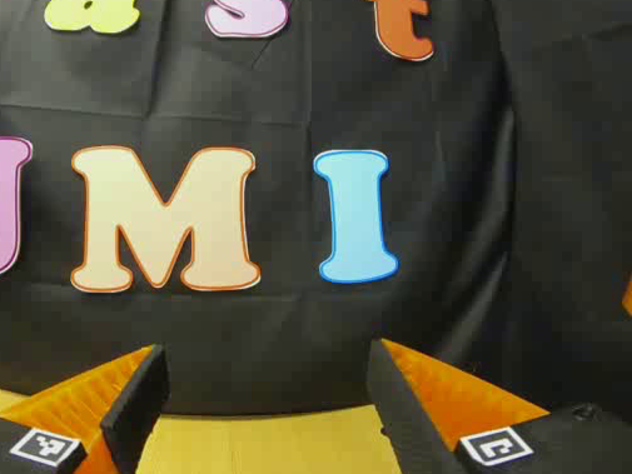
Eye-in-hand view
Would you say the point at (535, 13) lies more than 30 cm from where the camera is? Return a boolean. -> true
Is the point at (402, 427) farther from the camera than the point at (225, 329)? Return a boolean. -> false
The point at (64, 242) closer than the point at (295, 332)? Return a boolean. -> true
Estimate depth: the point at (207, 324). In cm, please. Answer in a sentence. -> The point at (207, 324) lies at roughly 68.6 cm from the camera.
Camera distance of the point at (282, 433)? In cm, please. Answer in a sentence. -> The distance from the camera to the point at (282, 433) is 68.4 cm.
